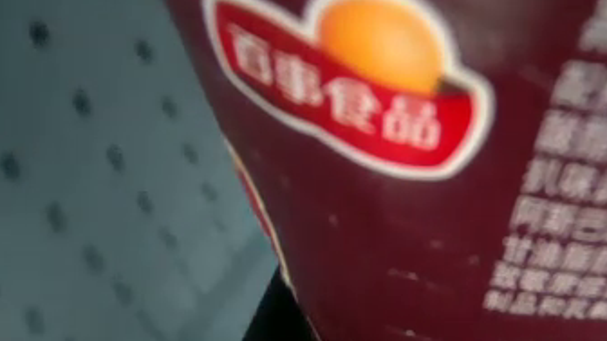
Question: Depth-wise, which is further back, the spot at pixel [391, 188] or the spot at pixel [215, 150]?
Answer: the spot at pixel [215, 150]

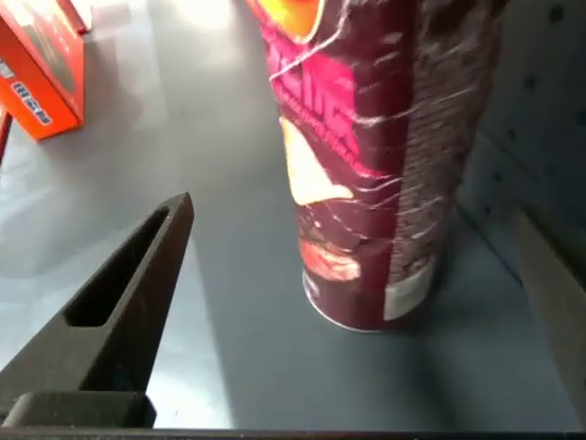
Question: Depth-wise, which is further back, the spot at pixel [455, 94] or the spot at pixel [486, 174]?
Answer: the spot at pixel [486, 174]

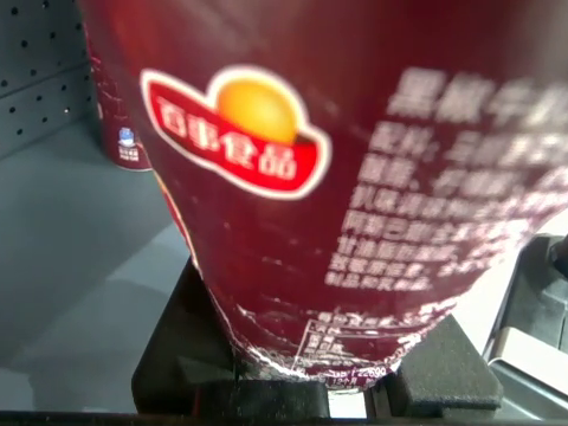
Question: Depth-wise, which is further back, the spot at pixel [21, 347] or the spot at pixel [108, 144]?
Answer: the spot at pixel [108, 144]

